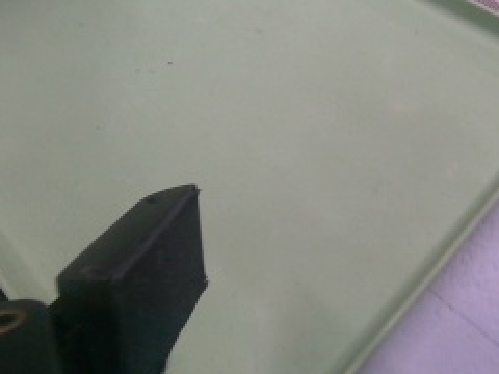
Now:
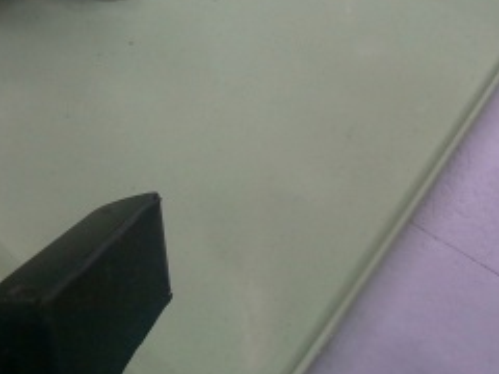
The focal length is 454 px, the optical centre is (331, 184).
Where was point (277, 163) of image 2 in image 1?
[301, 207]
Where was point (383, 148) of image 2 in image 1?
[408, 207]
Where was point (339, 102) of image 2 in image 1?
[370, 154]
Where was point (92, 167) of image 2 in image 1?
[116, 183]
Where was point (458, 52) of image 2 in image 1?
[492, 121]
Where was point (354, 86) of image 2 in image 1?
[386, 140]
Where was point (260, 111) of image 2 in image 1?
[291, 151]
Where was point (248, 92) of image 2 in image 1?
[280, 130]
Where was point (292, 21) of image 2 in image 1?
[331, 66]
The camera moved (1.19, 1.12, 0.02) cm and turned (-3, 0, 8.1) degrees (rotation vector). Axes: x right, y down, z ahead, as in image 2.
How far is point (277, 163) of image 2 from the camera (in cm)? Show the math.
In image 1: (301, 207)
Lens distortion: small
Without the rotation = (301, 207) rotated by (3, 0, -8.1) degrees = (303, 187)
Disparity in x = 303 − 277 = 26 px
Pixels from centre = 303 − 331 = -28 px
Depth = (focal length × move right − pixels from centre × move ahead) ÷ disparity = (454 × 1.19 − (-28) × 0.02) ÷ 26 = (540.26 − (-0.56)) ÷ 26 = 540.82 ÷ 26 = 20.8 cm
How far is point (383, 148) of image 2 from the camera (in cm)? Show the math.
In image 1: (408, 207)
Lens distortion: small
Without the rotation = (408, 207) rotated by (3, 0, -8.1) degrees = (409, 172)
Disparity in x = 409 − 383 = 26 px
Pixels from centre = 409 − 331 = 78 px
Depth = (focal length × move right − pixels from centre × move ahead) ÷ disparity = (454 × 1.19 − 78 × 0.02) ÷ 26 = (540.26 − 1.56) ÷ 26 = 538.7 ÷ 26 = 20.7 cm
